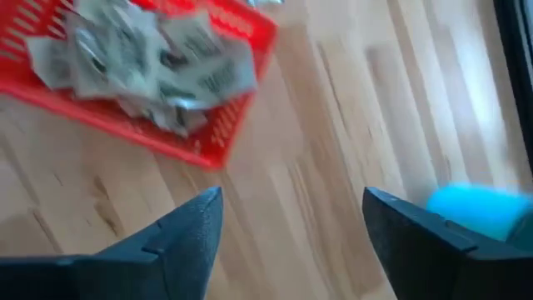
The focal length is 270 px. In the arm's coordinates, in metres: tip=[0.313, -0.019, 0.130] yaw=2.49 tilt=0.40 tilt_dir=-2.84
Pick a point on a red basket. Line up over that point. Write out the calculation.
Red basket: at (32, 16)
Going straight down, the gripper lands at: (245, 165)
Error right in the image ≈ -0.143 m
Error up in the image ≈ 0.101 m
Image right, in the arm's axes = (cos(yaw), sin(yaw)) = (cos(2.49), sin(2.49)) = (-0.795, 0.606)
Image up, in the arm's axes = (-sin(yaw), cos(yaw)) = (-0.606, -0.795)
Move = error right × image right + error up × image up = -0.143 × (-0.795, 0.606) + 0.101 × (-0.606, -0.795) = (0.052, -0.167) m
New position = tip + move = (0.313, -0.019) + (0.052, -0.167) = (0.365, -0.186) m
Length of the move = √(0.052² + (-0.167)²) = 0.175 m
Lined up before moving (within 0.02 m)? 0.175 ≥ 0.02, so no
